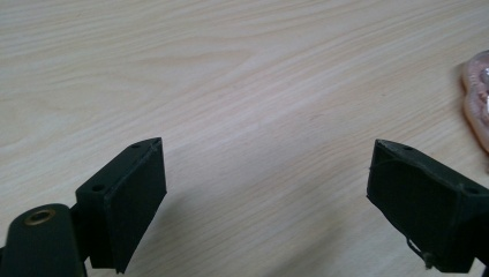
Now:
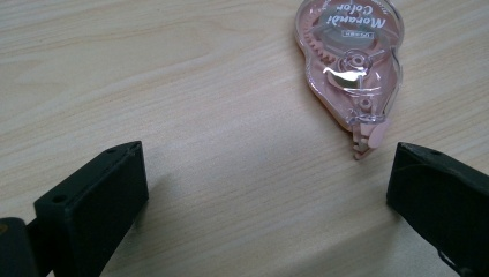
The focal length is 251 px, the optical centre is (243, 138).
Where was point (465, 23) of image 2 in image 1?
[300, 88]
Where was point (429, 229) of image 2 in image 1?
on the gripper
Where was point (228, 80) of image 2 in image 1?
[39, 170]
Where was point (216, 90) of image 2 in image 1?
[19, 185]
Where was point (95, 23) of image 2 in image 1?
out of view
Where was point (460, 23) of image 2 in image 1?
[296, 88]
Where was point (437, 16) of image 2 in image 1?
[276, 82]
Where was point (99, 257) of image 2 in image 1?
on the gripper
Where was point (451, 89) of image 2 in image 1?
[275, 162]
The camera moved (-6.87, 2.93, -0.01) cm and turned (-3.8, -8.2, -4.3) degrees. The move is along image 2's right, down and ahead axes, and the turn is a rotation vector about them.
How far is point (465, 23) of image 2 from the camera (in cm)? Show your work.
In image 1: (300, 88)
Lens distortion: small
With the camera's turn undone = (300, 88) rotated by (3.8, 8.2, 4.3) degrees = (345, 74)
Parallax in x = 345 - 465 = -120 px
Pixels from centre = 345 - 243 = 102 px
Depth = (focal length * move right - pixels from centre * move ahead) / parallax = (251 * (-6.87) - 102 * (-0.01)) / (-120) = (-1724.37 - (-1.02)) / (-120) = -1723.35 / (-120) = 14.4 cm
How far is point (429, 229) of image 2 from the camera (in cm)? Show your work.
In image 1: it moves with the camera, so can't triangulate
Depth by eye ≈ 7.2 cm
